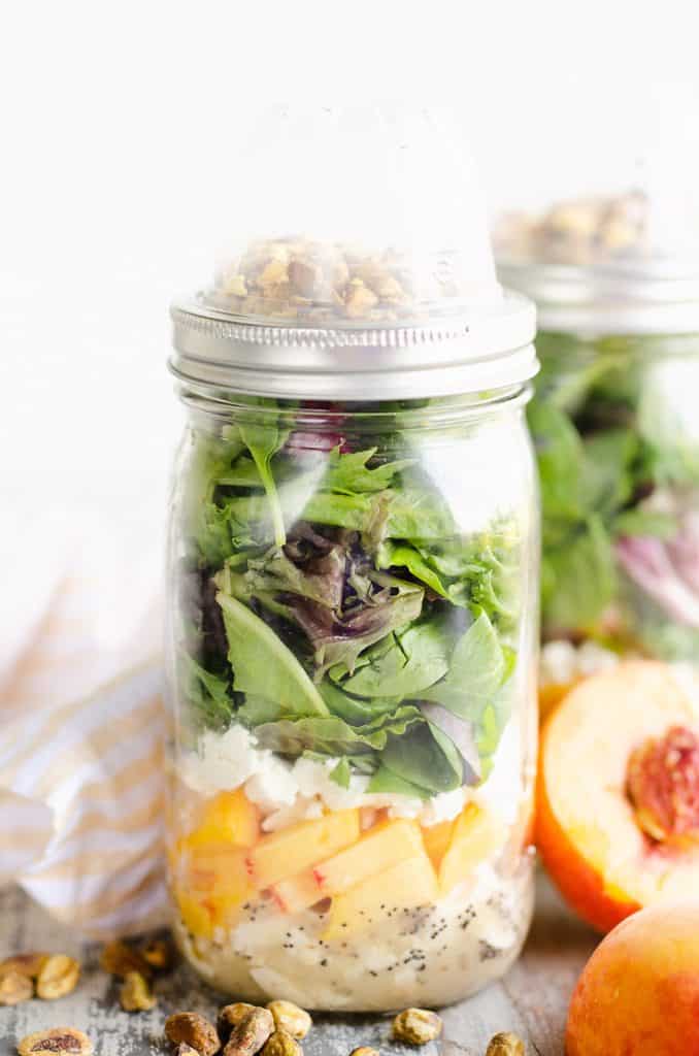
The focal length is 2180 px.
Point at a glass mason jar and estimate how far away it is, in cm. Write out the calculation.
Position in the image: (353, 655)
Opposite edges: (353, 296), (353, 1009)
Span in pixels = 1009 - 296 = 713 px
True span: about 18.0 cm
Distance from the camera = focal length * true span / span in pixels = 2180 * 18.0 / 713 = 55.0 cm
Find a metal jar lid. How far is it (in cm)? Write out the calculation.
Position in the image: (356, 355)
Opposite edges: (172, 355), (533, 352)
Span in pixels = sqrt((533 - 172)^2 + (355 - 352)^2) = 361 px
True span: about 8.9 cm
Distance from the camera = focal length * true span / span in pixels = 2180 * 8.9 / 361 = 53.7 cm
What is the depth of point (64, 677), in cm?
67.7
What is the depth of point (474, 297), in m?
0.563
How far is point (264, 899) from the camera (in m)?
0.560
